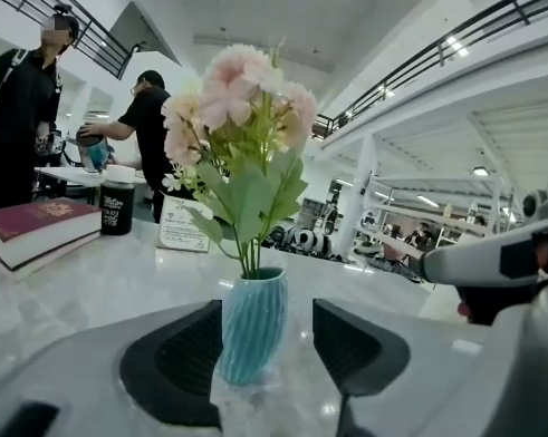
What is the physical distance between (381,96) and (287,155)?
4055 mm

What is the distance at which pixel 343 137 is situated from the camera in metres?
3.59

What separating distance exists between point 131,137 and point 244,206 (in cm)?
427.0

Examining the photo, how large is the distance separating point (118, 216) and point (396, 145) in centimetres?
434.2

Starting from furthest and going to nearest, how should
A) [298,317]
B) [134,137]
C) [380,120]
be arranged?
1. [134,137]
2. [380,120]
3. [298,317]

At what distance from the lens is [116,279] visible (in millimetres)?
191

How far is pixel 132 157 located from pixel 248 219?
412.5 centimetres

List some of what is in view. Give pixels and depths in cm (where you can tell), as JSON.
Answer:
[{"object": "vase", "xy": [251, 321], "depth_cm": 10.7}, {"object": "flowers", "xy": [238, 105]}]

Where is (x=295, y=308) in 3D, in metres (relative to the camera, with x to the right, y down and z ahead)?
(0.038, 0.158, 0.274)

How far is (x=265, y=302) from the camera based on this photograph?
4.27 inches

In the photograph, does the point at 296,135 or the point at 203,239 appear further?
the point at 203,239

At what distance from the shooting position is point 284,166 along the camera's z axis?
0.11m

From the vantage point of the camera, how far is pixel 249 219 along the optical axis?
0.387 ft

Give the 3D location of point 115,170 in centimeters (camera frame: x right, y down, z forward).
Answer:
(-34.5, -10.6, 27.7)

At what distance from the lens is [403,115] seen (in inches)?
69.78

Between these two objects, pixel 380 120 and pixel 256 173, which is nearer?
pixel 256 173

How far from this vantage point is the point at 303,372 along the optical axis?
0.15m

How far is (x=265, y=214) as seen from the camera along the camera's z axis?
0.398 feet
